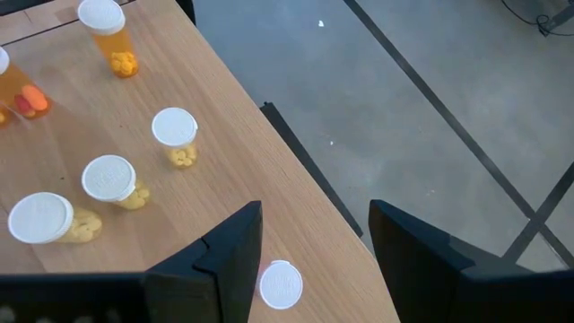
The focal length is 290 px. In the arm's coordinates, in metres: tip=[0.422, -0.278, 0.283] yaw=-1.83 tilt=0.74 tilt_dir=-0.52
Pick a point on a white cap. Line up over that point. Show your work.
White cap: pixel (40, 216)
Going straight down, the gripper lands at: (266, 241)
Error right in the image ≈ -0.128 m
Error up in the image ≈ 0.003 m
Image right, in the arm's axes = (cos(yaw), sin(yaw)) = (cos(-1.83), sin(-1.83)) = (-0.256, -0.967)
Image up, in the arm's axes = (-sin(yaw), cos(yaw)) = (0.967, -0.256)
Move = error right × image right + error up × image up = -0.128 × (-0.256, -0.967) + 0.003 × (0.967, -0.256) = (0.036, 0.123) m
New position = tip + move = (0.422, -0.278) + (0.036, 0.123) = (0.458, -0.155) m
Distance to move = √(0.036² + 0.123²) = 0.128 m
Lined up before moving (within 0.02 m)? 0.128 ≥ 0.02, so no
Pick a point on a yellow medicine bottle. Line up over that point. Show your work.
Yellow medicine bottle: pixel (100, 13)
Going straight down, the gripper lands at: (266, 241)
Error right in the image ≈ -0.127 m
Error up in the image ≈ 0.137 m
Image right, in the arm's axes = (cos(yaw), sin(yaw)) = (cos(-1.83), sin(-1.83)) = (-0.256, -0.967)
Image up, in the arm's axes = (-sin(yaw), cos(yaw)) = (0.967, -0.256)
Move = error right × image right + error up × image up = -0.127 × (-0.256, -0.967) + 0.137 × (0.967, -0.256) = (0.165, 0.088) m
New position = tip + move = (0.422, -0.278) + (0.165, 0.088) = (0.587, -0.190) m
Distance to move = √(0.165² + 0.088²) = 0.187 m
Lined up before moving (within 0.02 m)? 0.187 ≥ 0.02, so no
